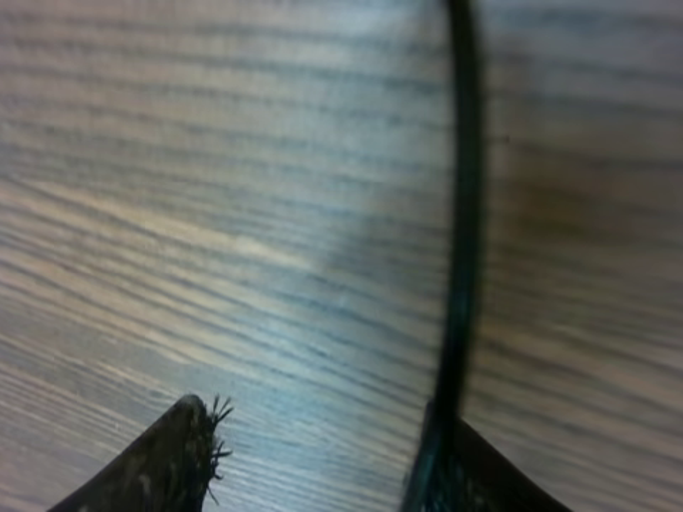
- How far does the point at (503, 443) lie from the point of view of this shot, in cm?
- It's roughly 15.3 cm from the lens.
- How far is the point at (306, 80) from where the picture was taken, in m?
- 0.125 m, roughly.
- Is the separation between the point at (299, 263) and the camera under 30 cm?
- Yes.
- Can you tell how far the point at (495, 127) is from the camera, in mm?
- 120 mm.
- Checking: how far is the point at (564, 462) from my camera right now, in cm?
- 15.1 cm from the camera.
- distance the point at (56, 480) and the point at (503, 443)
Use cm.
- I'd say 20.2 cm.
